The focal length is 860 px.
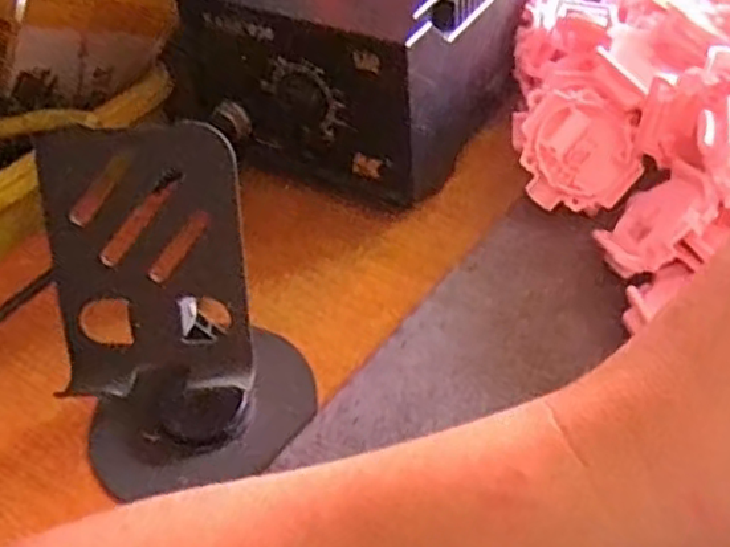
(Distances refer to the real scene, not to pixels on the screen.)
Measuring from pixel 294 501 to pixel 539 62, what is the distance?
0.941ft

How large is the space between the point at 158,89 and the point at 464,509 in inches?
14.02

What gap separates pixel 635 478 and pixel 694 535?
18mm

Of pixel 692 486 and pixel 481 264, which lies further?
pixel 481 264

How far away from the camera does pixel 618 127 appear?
0.365 m

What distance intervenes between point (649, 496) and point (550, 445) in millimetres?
23

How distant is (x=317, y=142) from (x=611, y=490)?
24.1 cm

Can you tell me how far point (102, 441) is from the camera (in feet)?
1.061

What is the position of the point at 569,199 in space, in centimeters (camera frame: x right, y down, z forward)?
(8.8, -3.2, 36.6)

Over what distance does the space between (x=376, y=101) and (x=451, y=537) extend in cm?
20.8

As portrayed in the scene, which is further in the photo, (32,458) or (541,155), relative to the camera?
(541,155)

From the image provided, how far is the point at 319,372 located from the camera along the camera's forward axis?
1.097 feet

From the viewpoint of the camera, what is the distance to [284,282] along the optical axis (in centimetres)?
36.8

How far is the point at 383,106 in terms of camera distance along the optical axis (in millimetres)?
351

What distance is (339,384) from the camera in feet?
1.078

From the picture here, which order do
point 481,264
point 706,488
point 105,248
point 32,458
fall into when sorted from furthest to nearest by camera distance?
point 481,264, point 32,458, point 105,248, point 706,488

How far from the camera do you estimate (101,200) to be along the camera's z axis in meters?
0.262

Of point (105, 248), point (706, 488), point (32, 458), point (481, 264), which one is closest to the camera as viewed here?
point (706, 488)

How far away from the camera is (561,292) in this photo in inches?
13.63

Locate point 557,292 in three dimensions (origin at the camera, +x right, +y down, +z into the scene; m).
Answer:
(0.078, 0.008, 0.346)

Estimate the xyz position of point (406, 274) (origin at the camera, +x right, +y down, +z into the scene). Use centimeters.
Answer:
(1.8, 0.0, 36.4)

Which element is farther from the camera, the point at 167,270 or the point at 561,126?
the point at 561,126

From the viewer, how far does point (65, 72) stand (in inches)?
18.12
